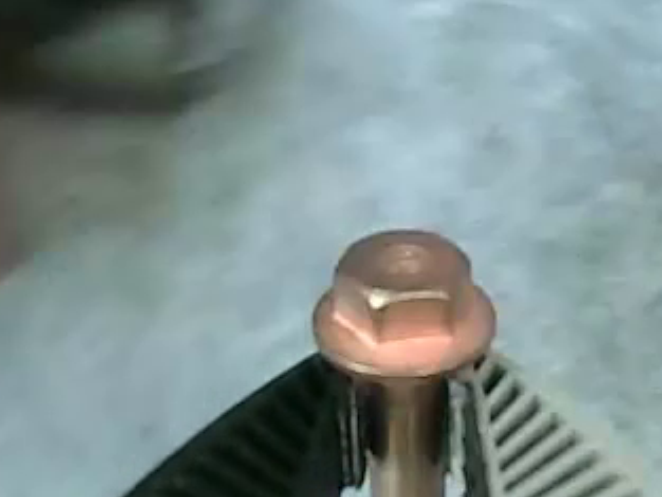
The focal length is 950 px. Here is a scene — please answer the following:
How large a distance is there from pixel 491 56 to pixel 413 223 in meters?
0.030

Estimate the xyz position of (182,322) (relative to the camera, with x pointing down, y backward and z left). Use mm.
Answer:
(12, -165, 25)

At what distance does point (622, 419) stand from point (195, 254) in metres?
0.078

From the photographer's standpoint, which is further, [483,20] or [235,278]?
[235,278]

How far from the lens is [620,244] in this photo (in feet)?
0.486

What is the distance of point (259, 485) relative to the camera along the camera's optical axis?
4.04 inches

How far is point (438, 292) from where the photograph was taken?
116 mm

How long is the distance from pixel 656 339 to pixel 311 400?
0.068 metres

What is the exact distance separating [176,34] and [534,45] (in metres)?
0.050

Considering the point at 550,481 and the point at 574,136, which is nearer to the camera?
the point at 550,481

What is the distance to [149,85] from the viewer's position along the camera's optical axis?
0.134 m

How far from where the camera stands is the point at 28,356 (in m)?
0.172

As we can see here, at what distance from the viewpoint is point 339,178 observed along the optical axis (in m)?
0.150

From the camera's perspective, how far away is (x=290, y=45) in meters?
0.141

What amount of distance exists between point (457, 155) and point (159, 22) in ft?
0.157

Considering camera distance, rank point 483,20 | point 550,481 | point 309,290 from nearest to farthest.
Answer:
1. point 550,481
2. point 483,20
3. point 309,290

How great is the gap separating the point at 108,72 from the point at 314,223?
0.039 meters

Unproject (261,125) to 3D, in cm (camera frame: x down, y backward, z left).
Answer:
(-1.9, -14.7, 1.1)

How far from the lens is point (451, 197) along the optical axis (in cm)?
14.9

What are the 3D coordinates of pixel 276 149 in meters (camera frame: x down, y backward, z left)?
(-0.015, -0.149, 0.008)

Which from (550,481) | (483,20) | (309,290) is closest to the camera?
(550,481)

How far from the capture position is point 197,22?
0.141 m
